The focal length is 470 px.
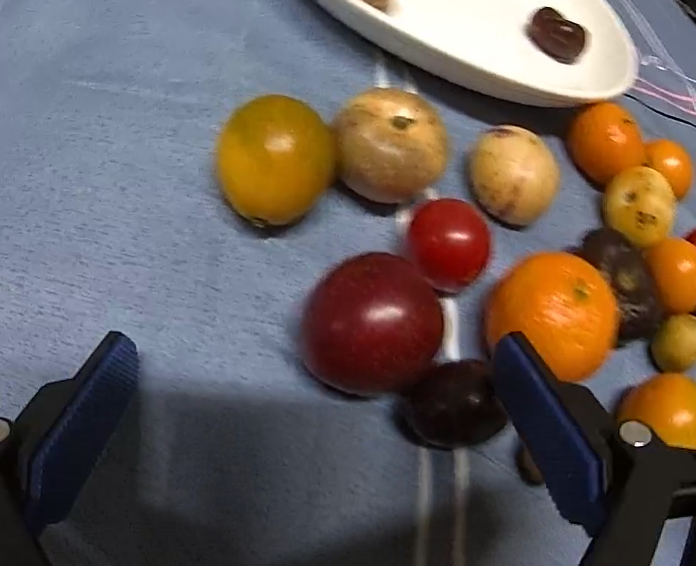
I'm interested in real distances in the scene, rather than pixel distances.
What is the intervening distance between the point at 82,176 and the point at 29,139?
0.099 feet

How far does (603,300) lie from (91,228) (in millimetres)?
163

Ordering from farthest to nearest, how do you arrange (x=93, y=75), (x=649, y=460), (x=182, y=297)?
(x=93, y=75)
(x=182, y=297)
(x=649, y=460)

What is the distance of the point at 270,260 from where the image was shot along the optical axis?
0.483 ft

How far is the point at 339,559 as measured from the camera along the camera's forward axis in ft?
0.374

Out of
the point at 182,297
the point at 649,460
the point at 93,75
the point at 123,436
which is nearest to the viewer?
the point at 649,460

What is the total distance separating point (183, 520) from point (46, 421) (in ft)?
0.172

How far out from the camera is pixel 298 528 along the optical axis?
0.379ft

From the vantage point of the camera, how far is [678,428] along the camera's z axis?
0.425ft

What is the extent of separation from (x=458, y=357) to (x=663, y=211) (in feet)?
0.399

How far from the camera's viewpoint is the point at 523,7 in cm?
27.5

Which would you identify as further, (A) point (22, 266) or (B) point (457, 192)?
(B) point (457, 192)

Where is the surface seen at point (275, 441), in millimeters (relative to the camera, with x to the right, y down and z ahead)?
(-19, 45, 124)

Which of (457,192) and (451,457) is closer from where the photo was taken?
(451,457)

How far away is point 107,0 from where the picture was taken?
0.174 m

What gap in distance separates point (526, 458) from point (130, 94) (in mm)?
196

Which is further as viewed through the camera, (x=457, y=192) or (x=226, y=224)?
(x=457, y=192)

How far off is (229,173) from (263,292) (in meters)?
0.038

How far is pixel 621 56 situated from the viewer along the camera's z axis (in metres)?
0.240

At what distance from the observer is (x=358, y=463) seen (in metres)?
0.128

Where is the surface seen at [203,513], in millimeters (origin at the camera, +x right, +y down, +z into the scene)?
(-36, 63, 110)

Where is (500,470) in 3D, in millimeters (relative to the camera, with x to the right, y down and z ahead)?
(49, 62, 139)

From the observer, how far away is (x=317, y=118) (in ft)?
0.457
